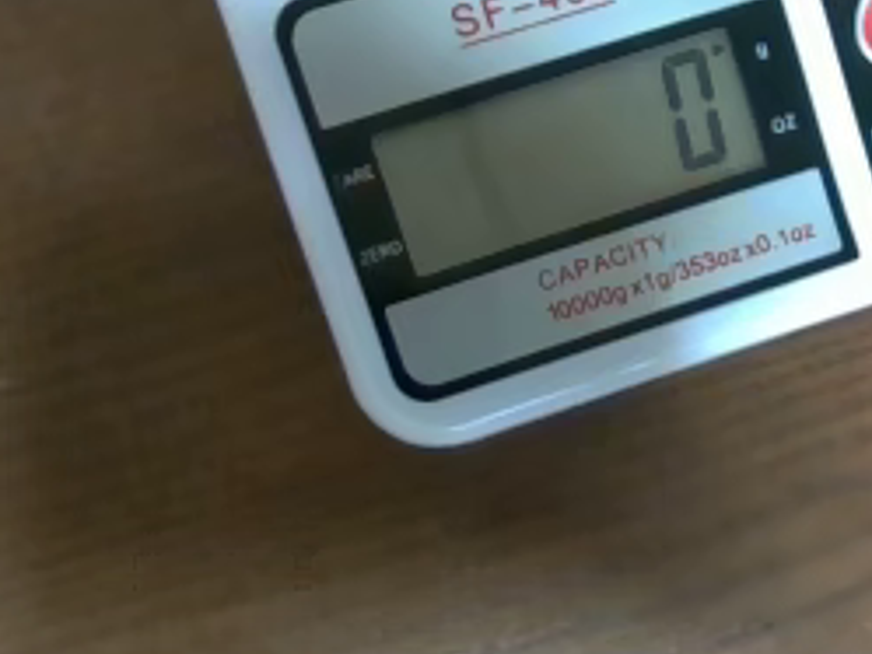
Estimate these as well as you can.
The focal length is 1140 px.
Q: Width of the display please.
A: 20 mm
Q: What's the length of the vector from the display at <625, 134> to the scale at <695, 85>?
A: 12 mm
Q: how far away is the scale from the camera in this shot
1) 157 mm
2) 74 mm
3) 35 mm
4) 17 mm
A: 1)
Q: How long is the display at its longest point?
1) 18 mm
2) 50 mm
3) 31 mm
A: 2)
